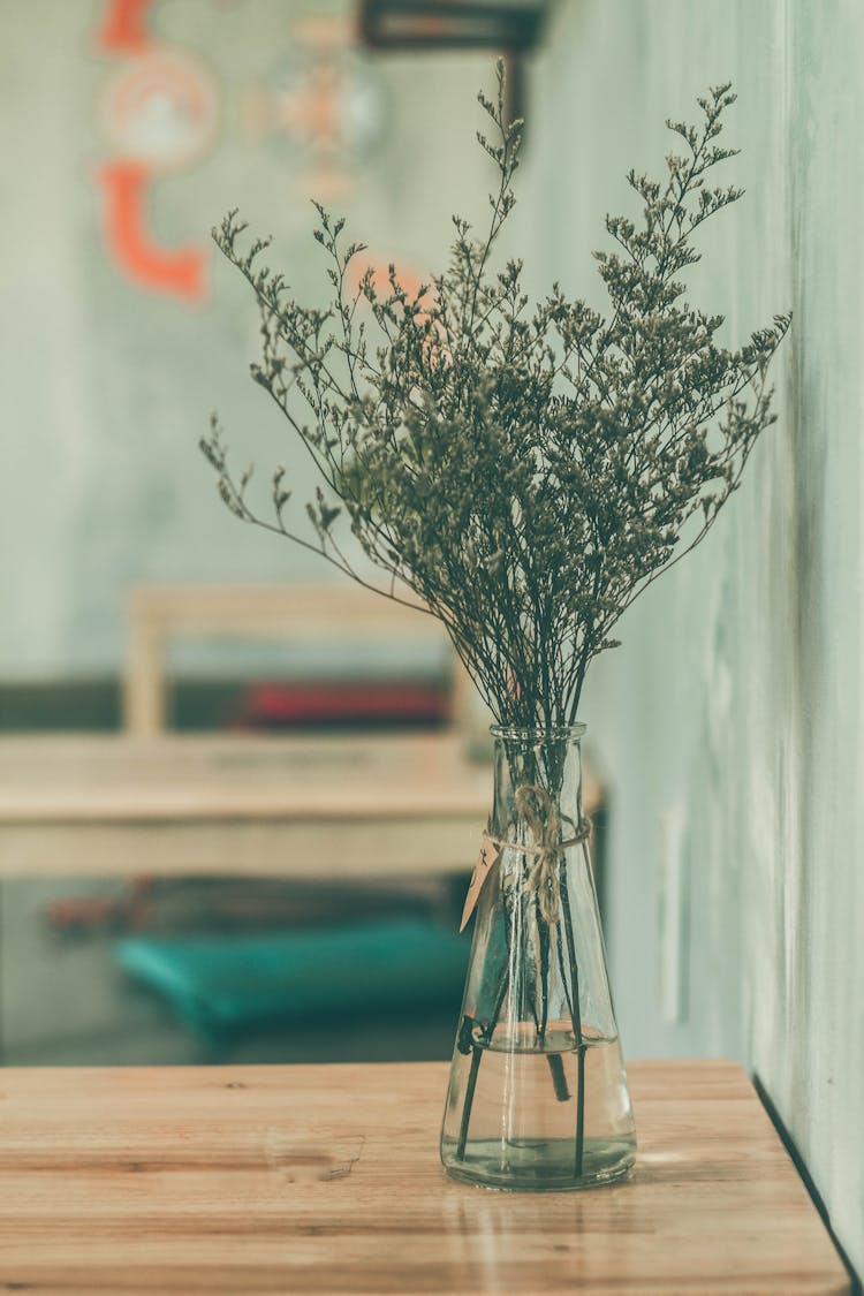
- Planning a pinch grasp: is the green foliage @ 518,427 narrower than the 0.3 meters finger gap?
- yes
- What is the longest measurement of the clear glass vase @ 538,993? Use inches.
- 8.1 inches
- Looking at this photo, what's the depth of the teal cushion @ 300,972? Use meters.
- 2.357 meters
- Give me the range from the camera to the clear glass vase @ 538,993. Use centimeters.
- 105.7 centimeters
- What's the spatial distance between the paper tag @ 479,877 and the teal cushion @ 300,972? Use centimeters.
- 130.1 centimeters
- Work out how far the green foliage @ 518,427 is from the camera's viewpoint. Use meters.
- 1.029 meters
